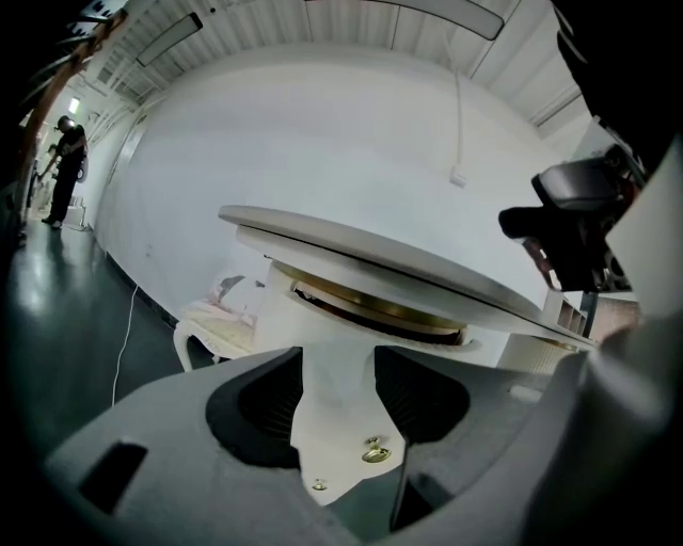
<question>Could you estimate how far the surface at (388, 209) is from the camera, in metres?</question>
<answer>0.658 metres</answer>
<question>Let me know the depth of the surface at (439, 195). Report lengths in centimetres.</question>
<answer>65.2 centimetres</answer>
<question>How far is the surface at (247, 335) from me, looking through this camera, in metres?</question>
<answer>0.456 metres</answer>
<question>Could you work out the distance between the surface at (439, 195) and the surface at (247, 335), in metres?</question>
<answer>0.969 metres</answer>
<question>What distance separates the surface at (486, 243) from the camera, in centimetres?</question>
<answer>65.1 centimetres</answer>
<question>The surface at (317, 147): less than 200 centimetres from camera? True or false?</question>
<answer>true</answer>
